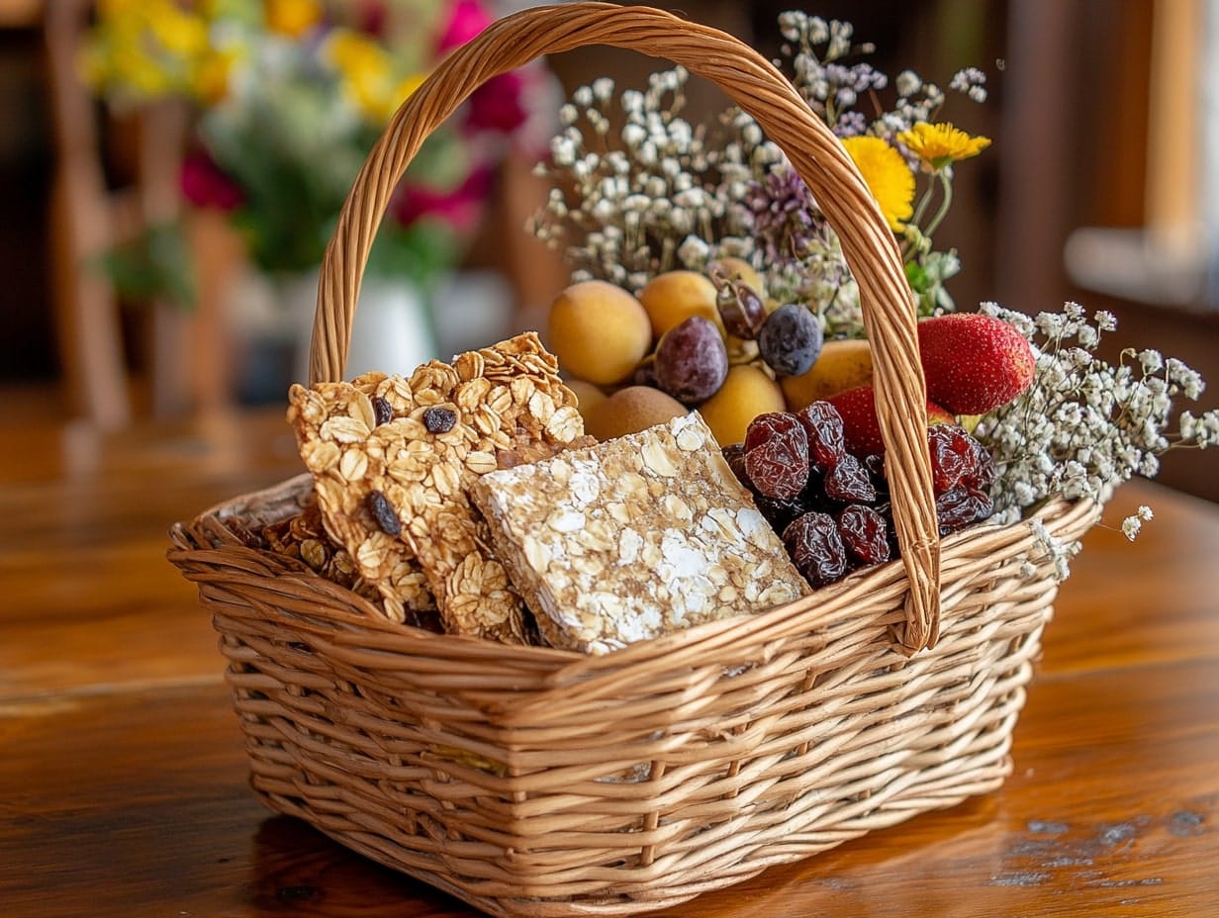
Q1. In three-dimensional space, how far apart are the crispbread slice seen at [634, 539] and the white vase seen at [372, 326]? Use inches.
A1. 26.3 in.

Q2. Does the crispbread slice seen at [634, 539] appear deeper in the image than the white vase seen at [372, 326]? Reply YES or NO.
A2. NO.

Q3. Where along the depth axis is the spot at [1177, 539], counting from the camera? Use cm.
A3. 114.5 cm.

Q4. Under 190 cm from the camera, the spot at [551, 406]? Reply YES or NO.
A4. YES.

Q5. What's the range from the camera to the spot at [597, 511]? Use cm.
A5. 73.0 cm.

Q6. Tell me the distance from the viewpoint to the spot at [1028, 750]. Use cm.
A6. 85.9 cm.

